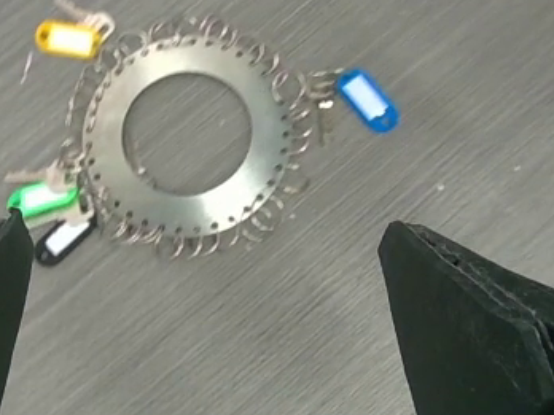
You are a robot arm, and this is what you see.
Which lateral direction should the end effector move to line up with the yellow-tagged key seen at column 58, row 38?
Left
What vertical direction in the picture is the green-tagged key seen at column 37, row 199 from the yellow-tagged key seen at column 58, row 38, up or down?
Down
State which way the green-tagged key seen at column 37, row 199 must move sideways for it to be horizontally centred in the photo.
Right
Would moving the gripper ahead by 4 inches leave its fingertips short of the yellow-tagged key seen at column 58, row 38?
Yes
